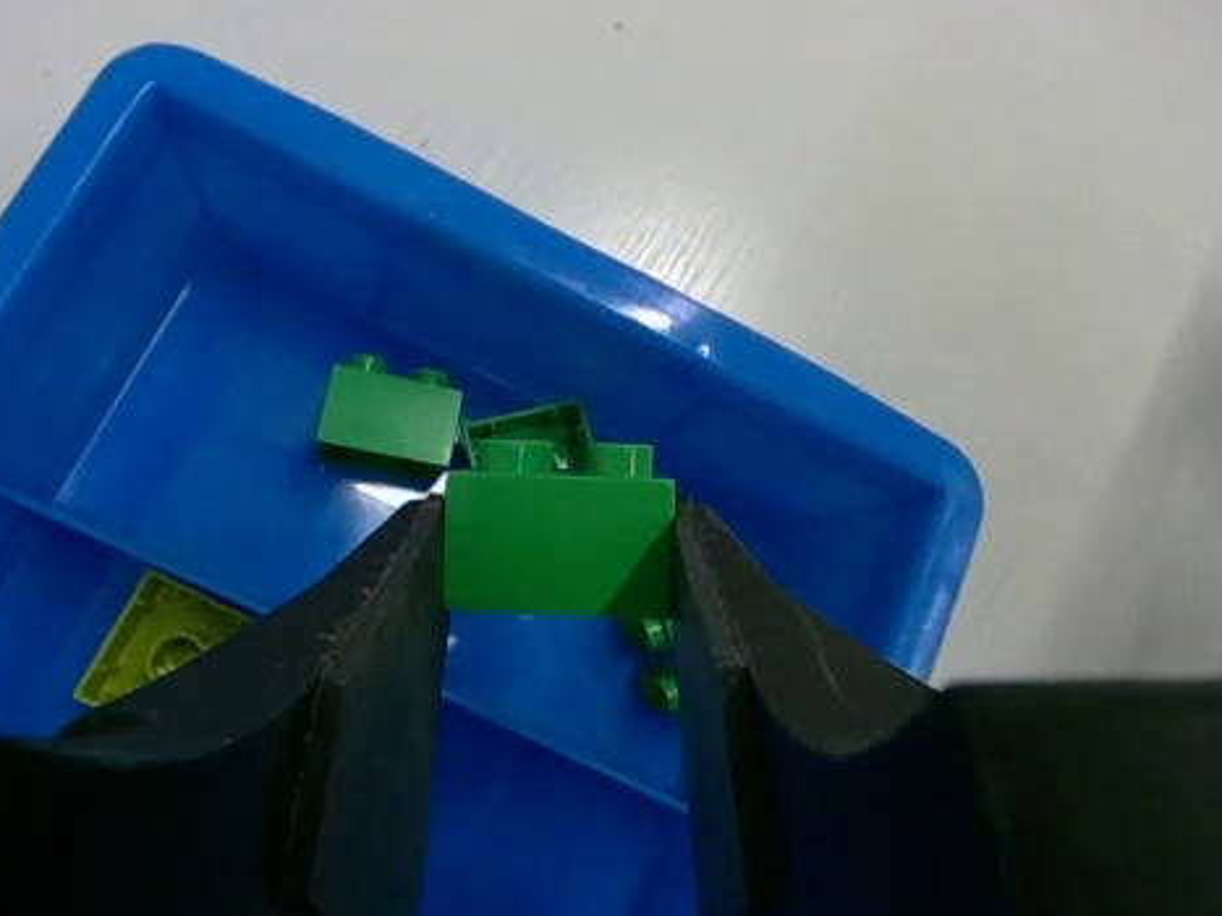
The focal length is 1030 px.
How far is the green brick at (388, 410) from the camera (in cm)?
23.8
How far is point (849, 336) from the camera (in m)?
0.308
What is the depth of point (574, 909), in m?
0.256
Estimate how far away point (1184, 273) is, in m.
0.339
